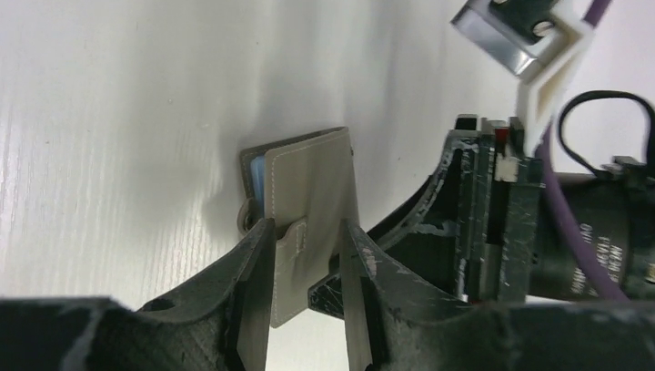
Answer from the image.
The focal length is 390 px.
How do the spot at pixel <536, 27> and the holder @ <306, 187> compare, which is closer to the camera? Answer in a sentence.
The nearer one is the spot at pixel <536, 27>.
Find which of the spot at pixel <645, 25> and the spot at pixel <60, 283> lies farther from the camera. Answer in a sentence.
The spot at pixel <645, 25>, it's more distant.
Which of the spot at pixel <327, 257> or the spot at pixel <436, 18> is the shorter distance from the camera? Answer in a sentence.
That's the spot at pixel <327, 257>.
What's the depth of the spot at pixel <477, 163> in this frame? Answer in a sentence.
The depth is 148 mm.
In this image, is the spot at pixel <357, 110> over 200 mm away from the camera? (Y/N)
Y
